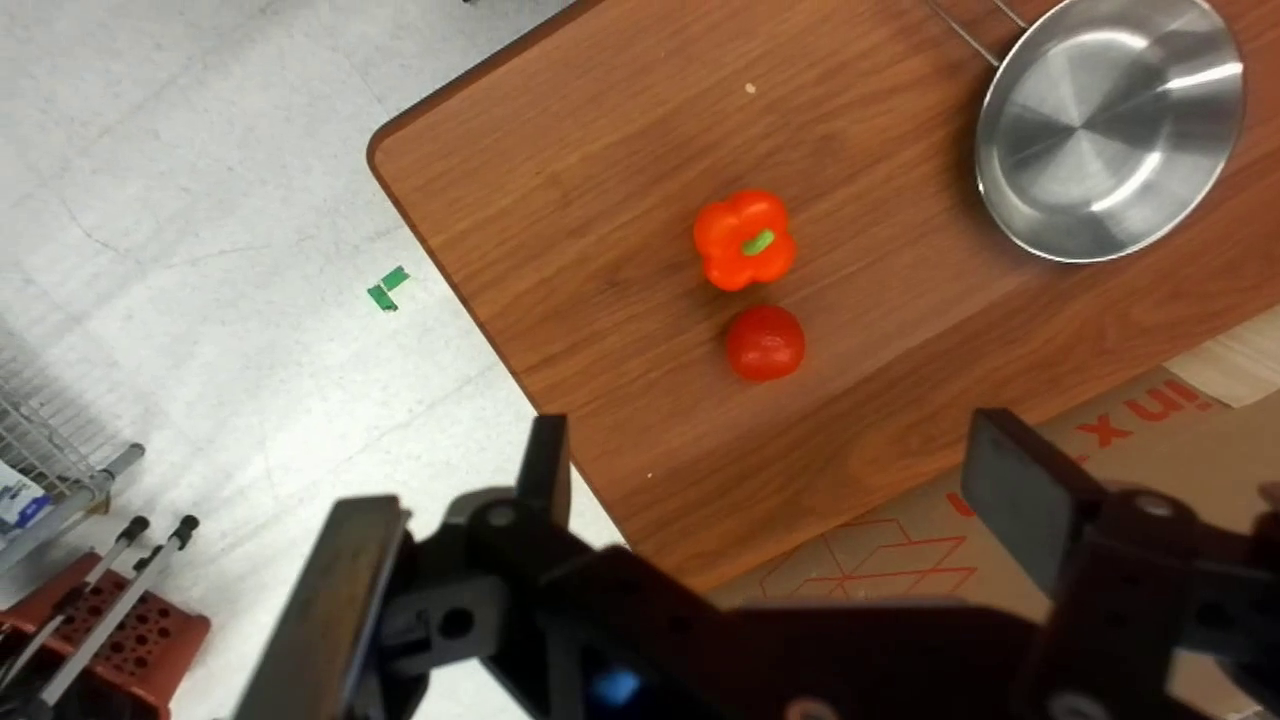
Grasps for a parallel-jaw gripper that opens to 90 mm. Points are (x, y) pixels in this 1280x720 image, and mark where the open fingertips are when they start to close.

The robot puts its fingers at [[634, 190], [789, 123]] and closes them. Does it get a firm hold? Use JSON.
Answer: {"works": false, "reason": "misses"}

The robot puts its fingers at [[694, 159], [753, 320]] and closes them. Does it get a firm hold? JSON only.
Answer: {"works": true}

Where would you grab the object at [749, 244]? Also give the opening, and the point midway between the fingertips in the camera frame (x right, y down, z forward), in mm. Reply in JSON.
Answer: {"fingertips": [[676, 259], [804, 214]], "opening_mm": 65, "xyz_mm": [50, -60, 357]}

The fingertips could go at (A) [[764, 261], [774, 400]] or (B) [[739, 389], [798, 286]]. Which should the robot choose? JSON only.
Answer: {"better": "B", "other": "blocked"}

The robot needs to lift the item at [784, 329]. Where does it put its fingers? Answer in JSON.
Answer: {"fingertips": [[710, 367], [808, 304]]}

